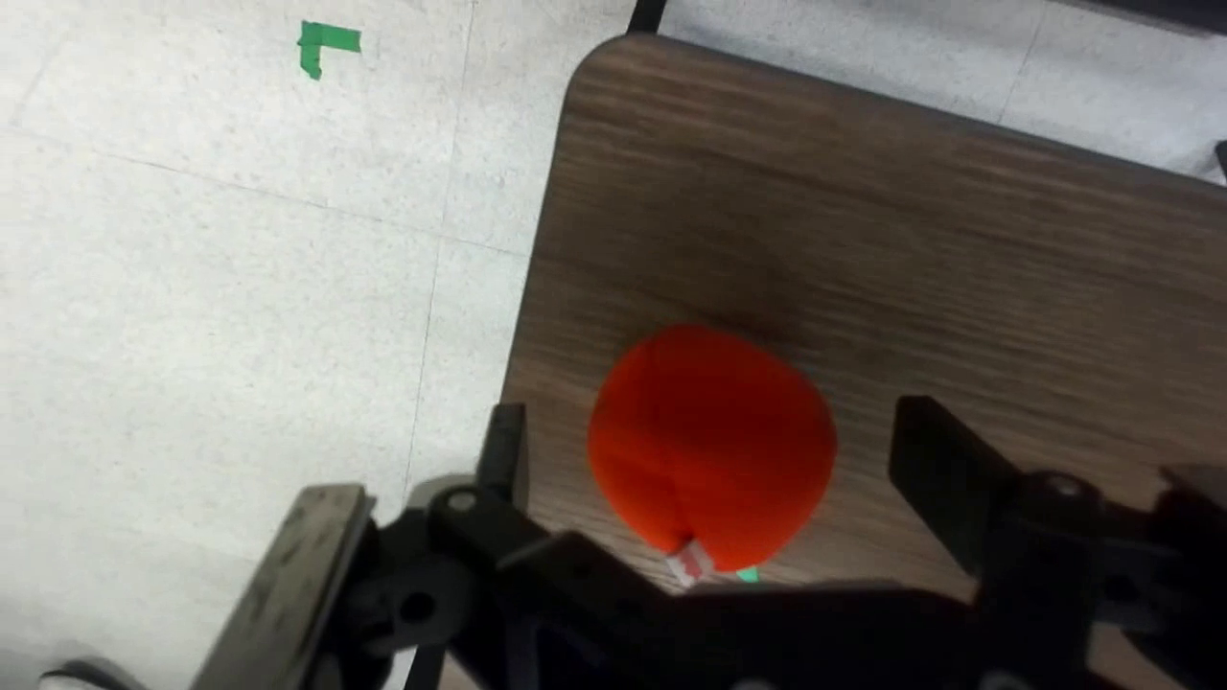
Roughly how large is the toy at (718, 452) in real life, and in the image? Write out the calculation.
Physical size ≈ 5.1 cm
Edge pixels: (622, 356), (797, 532)
Apparent size = sqrt((797 - 622)^2 + (532 - 356)^2) = 248 px
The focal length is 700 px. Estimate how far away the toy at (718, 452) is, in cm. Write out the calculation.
Depth = focal length * physical size / apparent size = 700 * 5.1 / 248 = 14.4 cm
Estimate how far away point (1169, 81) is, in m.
0.732
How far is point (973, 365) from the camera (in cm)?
16.5
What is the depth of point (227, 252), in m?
0.867
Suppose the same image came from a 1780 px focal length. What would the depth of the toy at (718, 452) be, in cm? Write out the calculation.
Depth = focal length * physical size / apparent size = 1780 * 5.1 / 248 = 36.6 cm
